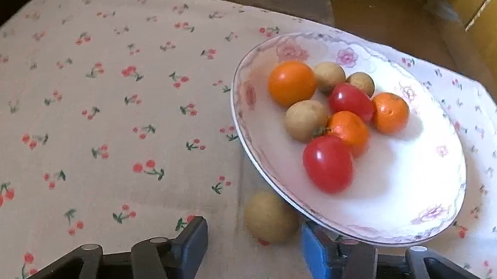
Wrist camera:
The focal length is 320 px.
Prompt: What's the camera depth reading for the small round brown fruit near (306, 118)?
(a) 13 centimeters
(b) 20 centimeters
Response: b

Prompt: Tell me the distance from the viewpoint to the red tomato near (346, 97).
(a) 22 centimeters
(b) 6 centimeters
(c) 3 centimeters
(d) 12 centimeters
Response: a

Prompt: Tell me the distance from the viewpoint to the white plate near (405, 194).
(a) 10 centimeters
(b) 30 centimeters
(c) 21 centimeters
(d) 14 centimeters
Response: c

